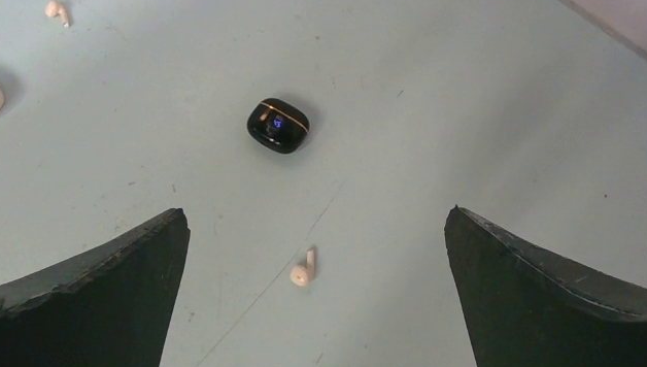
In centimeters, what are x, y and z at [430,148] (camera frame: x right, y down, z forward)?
(10.1, -3.3, 42.3)

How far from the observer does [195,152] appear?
15.81 inches

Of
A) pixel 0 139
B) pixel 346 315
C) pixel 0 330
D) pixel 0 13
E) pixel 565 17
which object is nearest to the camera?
pixel 0 330

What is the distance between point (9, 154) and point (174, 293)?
0.345m

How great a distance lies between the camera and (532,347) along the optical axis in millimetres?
92

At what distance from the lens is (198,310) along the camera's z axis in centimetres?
35.4

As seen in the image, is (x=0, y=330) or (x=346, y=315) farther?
(x=346, y=315)

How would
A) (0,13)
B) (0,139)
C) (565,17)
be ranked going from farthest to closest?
(565,17), (0,13), (0,139)

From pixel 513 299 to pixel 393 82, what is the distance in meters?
0.370

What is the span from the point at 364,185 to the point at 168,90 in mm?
208

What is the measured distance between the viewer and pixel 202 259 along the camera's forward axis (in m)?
0.368

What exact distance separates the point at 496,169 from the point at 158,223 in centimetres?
36.3

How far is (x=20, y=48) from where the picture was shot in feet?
1.395

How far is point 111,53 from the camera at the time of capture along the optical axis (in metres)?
0.432

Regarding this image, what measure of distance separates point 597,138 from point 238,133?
0.355 meters

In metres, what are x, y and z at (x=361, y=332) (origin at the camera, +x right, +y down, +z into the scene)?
(0.030, 0.119, 0.358)

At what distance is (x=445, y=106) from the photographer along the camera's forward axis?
0.442m

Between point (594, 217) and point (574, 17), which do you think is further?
point (574, 17)

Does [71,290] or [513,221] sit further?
[513,221]

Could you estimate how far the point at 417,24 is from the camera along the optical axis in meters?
0.478

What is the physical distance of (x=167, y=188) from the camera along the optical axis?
0.387m

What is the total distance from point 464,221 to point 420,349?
0.845 feet

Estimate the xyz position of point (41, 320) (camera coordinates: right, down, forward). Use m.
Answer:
(-0.046, 0.022, 0.071)
